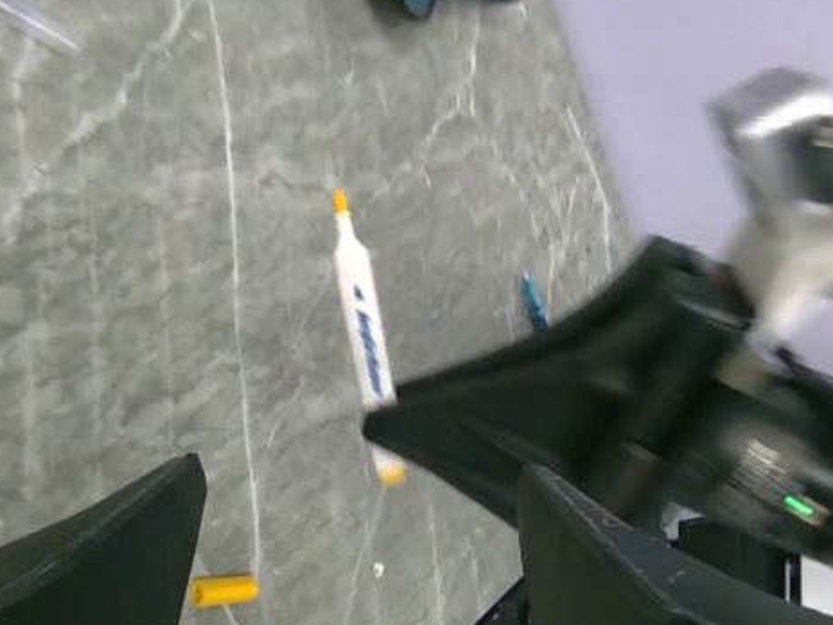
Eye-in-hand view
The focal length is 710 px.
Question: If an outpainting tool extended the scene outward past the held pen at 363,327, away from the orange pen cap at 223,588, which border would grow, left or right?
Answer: right

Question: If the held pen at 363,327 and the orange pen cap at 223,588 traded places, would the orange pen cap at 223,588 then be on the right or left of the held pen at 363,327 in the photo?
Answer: right

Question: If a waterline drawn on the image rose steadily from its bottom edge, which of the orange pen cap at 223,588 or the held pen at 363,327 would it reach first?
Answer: the orange pen cap

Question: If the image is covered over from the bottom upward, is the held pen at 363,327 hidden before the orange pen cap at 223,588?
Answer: no

